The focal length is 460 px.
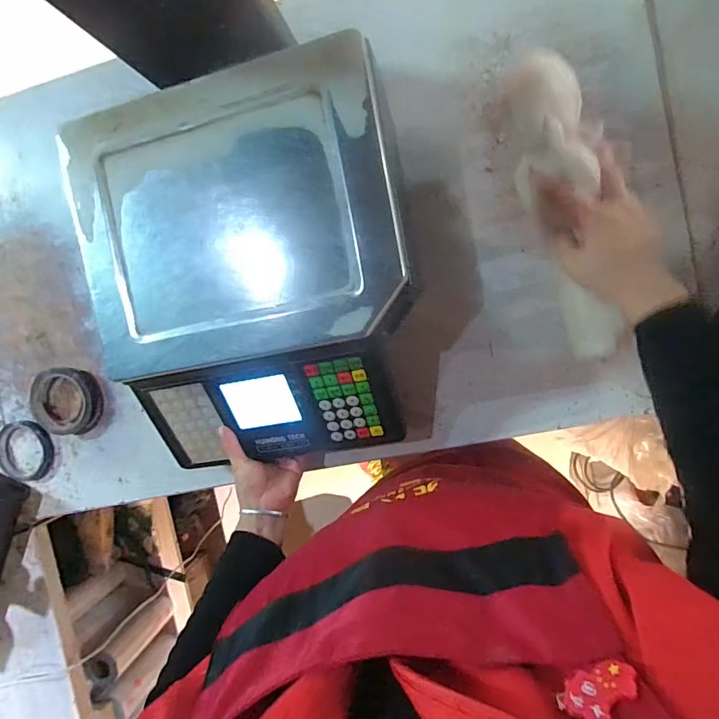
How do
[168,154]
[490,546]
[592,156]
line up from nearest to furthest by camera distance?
[490,546], [592,156], [168,154]

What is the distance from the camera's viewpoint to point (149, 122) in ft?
1.60

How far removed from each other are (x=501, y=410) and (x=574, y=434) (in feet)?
1.25

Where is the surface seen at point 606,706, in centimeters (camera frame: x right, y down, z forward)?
(9.9, 13.9, 18.4)

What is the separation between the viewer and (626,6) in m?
0.55

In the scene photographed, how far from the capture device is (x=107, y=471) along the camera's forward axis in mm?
691

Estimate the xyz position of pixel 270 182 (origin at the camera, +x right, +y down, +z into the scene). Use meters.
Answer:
(-0.092, -0.182, 0.473)

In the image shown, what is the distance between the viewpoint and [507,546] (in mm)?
281

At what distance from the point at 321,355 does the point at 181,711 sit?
1.060 feet

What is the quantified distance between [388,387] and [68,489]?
53.0 cm

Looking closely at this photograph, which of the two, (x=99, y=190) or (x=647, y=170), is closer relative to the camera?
(x=99, y=190)

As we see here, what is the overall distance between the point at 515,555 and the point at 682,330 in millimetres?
275

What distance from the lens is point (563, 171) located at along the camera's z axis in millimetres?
439

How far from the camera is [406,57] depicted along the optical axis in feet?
1.95

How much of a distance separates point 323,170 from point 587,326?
309 millimetres

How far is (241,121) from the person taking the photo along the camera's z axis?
1.543 feet

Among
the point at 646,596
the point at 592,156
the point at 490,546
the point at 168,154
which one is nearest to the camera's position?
the point at 646,596

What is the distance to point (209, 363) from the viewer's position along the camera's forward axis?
491 mm

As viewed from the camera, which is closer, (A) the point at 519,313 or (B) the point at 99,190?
(B) the point at 99,190

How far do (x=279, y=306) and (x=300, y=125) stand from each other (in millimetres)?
181

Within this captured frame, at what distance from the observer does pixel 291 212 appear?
473 mm

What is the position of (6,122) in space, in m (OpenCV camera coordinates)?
(-0.522, -0.350, 0.681)
